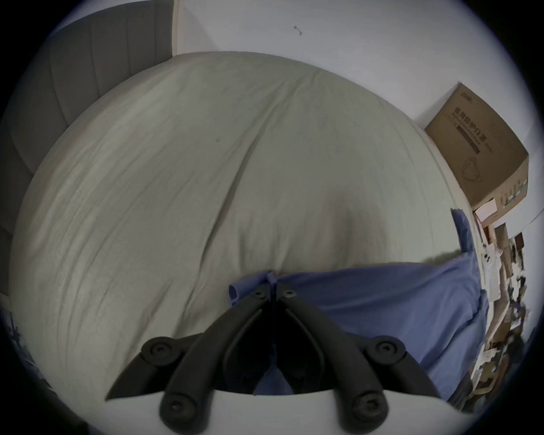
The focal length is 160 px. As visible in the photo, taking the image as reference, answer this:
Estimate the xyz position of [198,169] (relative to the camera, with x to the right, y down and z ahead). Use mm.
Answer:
(-62, -40, 121)

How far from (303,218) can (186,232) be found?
84 millimetres

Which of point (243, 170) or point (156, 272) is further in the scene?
point (243, 170)

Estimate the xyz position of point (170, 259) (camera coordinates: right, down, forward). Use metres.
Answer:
(-0.065, 0.026, 0.088)

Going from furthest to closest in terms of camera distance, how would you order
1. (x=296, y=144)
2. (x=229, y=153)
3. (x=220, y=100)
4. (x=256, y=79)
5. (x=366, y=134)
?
(x=256, y=79)
(x=366, y=134)
(x=220, y=100)
(x=296, y=144)
(x=229, y=153)

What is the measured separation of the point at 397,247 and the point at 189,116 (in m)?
0.27

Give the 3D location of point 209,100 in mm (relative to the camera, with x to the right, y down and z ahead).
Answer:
(-88, -167, 177)

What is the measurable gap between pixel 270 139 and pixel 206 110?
3.91 inches

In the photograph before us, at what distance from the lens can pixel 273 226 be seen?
112 millimetres

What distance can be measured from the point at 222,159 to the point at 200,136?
0.04 meters

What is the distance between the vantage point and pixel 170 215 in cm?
10.0

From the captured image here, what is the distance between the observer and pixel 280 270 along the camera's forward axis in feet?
0.33

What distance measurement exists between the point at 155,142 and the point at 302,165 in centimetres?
15.5

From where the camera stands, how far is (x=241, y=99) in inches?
7.49

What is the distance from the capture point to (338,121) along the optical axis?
215mm

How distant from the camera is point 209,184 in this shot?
11.7cm

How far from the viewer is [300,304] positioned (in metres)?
0.08

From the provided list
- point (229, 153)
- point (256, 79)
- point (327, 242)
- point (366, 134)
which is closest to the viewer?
point (327, 242)

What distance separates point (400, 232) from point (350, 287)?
8.8cm

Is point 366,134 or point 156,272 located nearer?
point 156,272

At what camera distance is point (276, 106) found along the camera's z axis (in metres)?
0.20

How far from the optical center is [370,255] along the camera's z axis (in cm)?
11.7

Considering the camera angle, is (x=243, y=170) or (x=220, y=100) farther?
(x=220, y=100)
